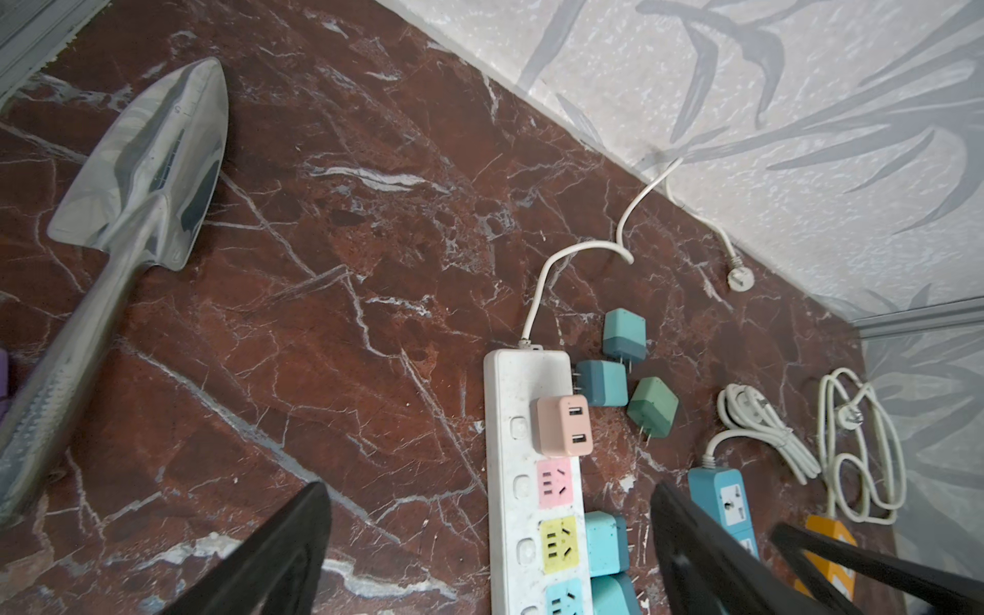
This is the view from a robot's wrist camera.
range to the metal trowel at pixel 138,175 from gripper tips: 30 cm
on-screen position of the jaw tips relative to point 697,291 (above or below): below
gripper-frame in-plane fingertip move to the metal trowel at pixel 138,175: left 23 cm, up 6 cm
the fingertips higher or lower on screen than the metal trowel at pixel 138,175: lower
